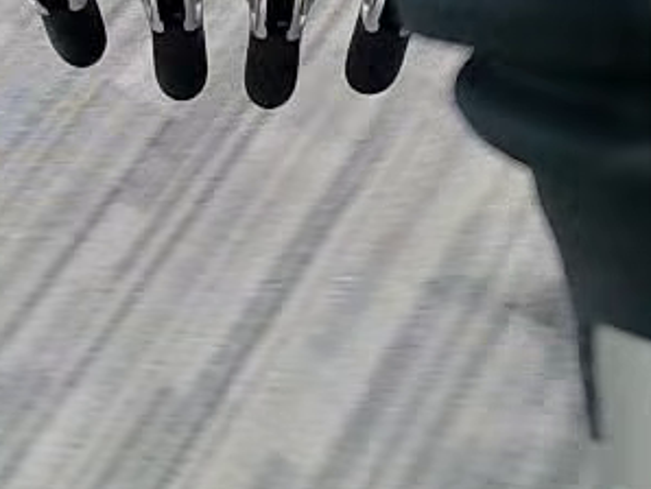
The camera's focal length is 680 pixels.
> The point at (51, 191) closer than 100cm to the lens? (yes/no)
yes
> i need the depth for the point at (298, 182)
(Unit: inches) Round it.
Depth: 21in.
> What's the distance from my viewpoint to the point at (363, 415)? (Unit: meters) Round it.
Around 0.47m.
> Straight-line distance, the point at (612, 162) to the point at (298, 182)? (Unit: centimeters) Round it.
I get 46cm.
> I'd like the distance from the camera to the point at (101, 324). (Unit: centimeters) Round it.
It's roughly 48cm from the lens.
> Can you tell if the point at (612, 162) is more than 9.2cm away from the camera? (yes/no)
no
